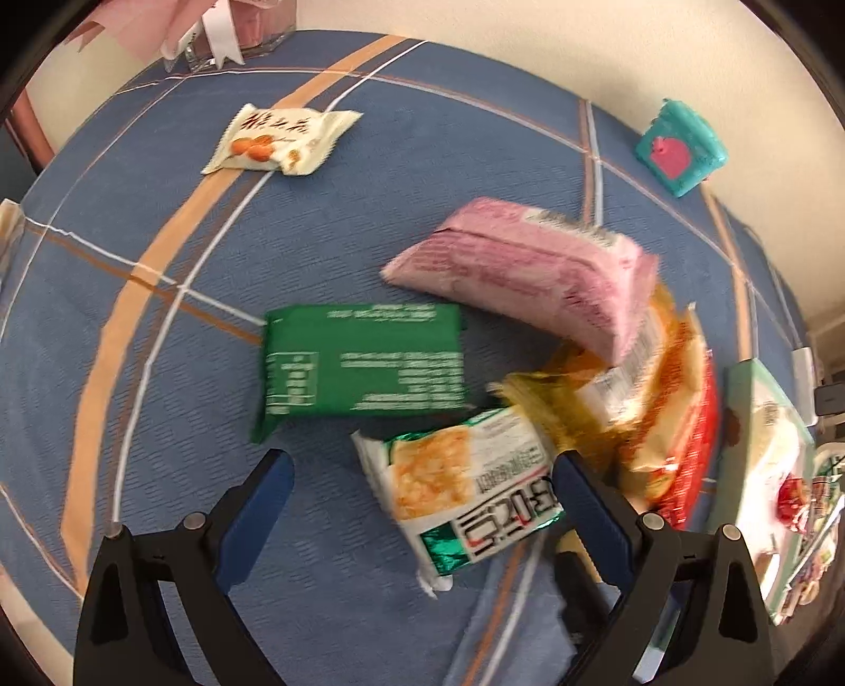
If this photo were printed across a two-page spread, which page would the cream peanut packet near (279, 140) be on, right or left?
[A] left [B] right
[A]
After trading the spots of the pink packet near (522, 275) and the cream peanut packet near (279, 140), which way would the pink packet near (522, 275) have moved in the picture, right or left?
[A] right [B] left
[B]
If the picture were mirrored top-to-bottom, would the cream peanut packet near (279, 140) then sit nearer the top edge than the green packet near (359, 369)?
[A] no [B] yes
[A]
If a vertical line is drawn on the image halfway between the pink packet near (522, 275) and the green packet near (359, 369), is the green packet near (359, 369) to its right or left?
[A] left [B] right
[A]
